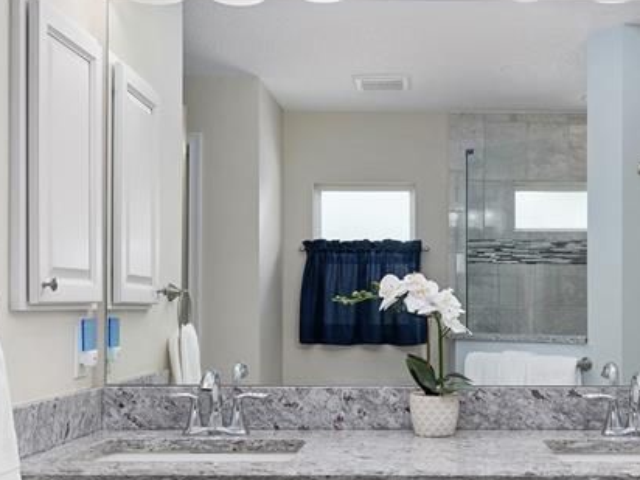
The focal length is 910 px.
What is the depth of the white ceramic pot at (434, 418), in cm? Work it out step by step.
Edge pixels: (409, 414), (459, 414)
Actual size ~ 12.7 cm
Size in pixels = 459 - 409 = 50 px
Depth = focal length * actual size / size in pixels = 910 * 12.7 / 50 = 231.1 cm
